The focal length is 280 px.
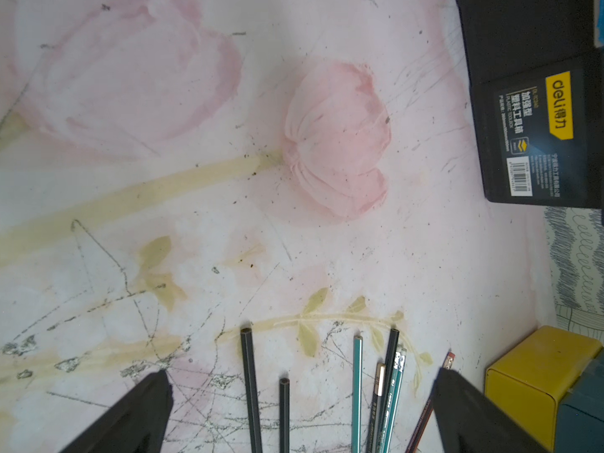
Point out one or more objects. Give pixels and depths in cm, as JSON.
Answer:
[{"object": "toolbox", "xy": [536, 128], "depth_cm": 26.6}]

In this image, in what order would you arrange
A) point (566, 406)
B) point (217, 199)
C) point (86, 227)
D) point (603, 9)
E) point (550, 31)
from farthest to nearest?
point (566, 406), point (550, 31), point (603, 9), point (217, 199), point (86, 227)

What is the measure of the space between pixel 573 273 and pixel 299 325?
591 millimetres

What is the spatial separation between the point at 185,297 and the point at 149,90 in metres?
0.10

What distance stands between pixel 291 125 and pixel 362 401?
0.740 feet

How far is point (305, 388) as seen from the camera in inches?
8.32

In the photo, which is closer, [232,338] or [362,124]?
[232,338]

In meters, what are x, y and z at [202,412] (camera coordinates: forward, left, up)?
(0.168, 0.060, -0.105)

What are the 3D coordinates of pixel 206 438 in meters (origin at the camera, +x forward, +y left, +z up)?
(0.171, 0.058, -0.122)

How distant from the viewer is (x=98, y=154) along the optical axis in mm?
132

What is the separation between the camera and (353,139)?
0.22 m

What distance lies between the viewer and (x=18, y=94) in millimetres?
116

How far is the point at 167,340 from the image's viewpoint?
15.5 cm

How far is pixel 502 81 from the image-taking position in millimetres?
272

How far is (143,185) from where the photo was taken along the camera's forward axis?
14.3cm

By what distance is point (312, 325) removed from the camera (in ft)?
0.69

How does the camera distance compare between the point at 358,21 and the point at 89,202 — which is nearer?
the point at 89,202

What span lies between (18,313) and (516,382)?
1.546 feet
